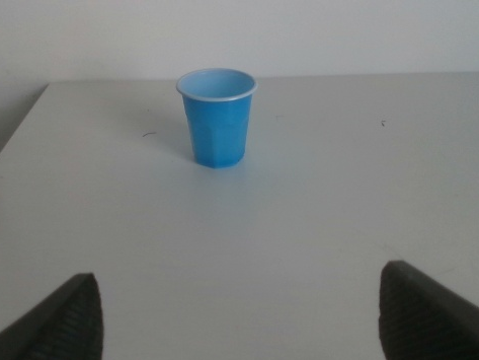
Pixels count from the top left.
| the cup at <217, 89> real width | 5.8 cm |
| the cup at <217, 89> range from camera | 44.7 cm |
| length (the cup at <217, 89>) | 9.5 cm |
